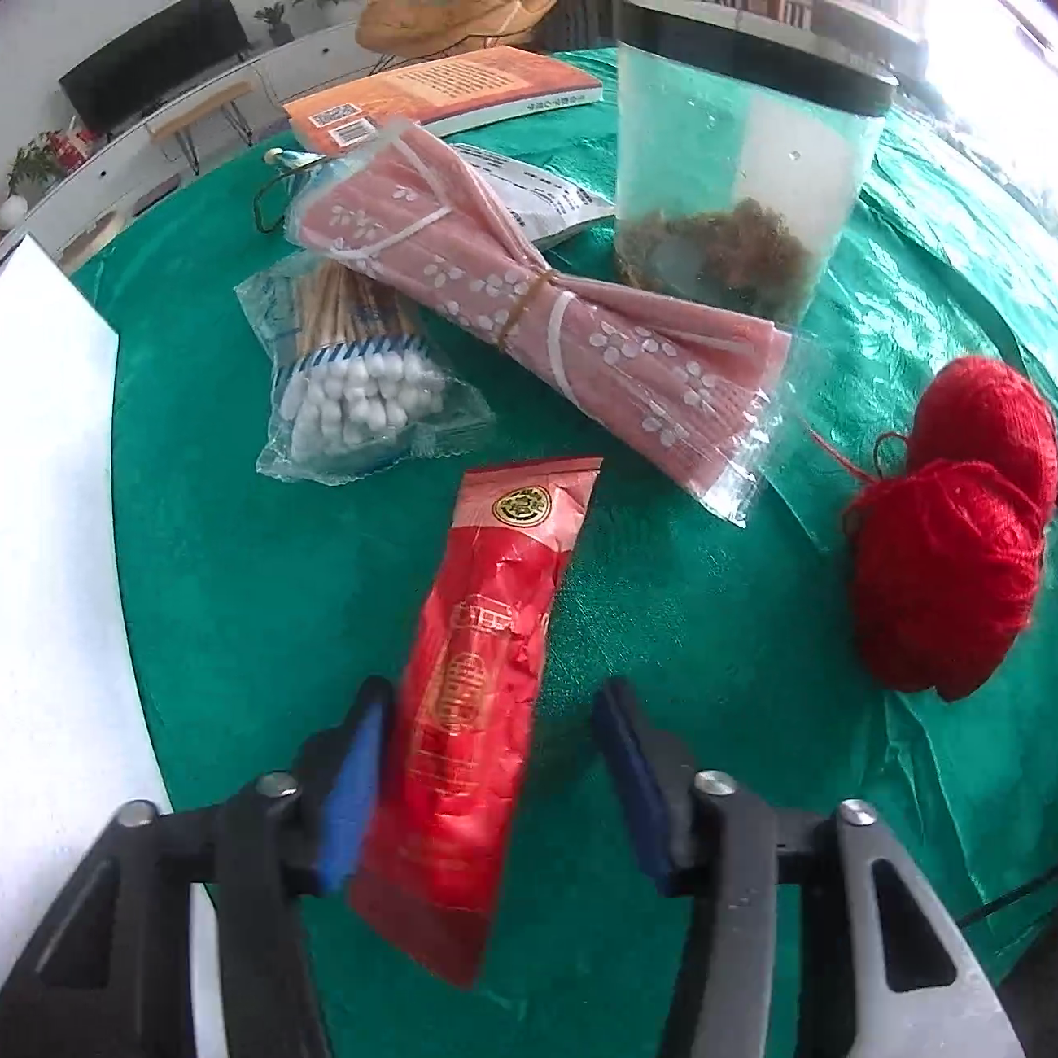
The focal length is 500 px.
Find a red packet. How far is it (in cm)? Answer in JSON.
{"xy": [425, 887], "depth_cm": 8.9}
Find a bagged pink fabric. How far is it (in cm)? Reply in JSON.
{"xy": [678, 376], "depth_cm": 11.8}
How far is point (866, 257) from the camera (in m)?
0.17
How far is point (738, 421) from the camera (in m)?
0.12
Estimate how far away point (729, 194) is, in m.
0.12
